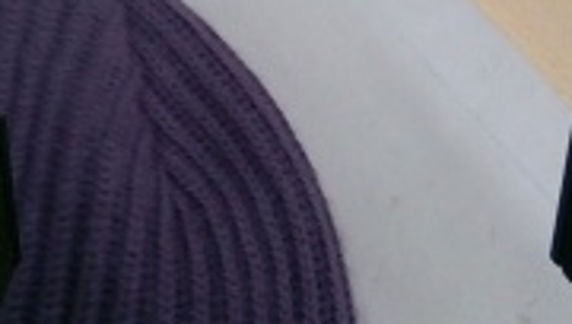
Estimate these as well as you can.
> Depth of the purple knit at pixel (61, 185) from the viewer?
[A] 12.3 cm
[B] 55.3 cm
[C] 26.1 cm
A
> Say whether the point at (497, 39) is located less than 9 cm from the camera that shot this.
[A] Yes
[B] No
B
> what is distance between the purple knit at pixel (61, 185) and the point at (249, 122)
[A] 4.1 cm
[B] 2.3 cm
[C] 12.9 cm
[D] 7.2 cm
A
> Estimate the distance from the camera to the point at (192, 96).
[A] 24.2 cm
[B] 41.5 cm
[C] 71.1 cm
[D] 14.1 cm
D
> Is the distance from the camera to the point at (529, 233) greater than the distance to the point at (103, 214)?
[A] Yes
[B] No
A
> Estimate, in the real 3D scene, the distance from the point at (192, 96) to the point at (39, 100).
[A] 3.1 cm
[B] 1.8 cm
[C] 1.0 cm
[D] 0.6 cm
A
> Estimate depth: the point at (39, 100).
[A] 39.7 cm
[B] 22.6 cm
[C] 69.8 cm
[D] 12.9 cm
D
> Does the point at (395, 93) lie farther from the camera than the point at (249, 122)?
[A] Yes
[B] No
A
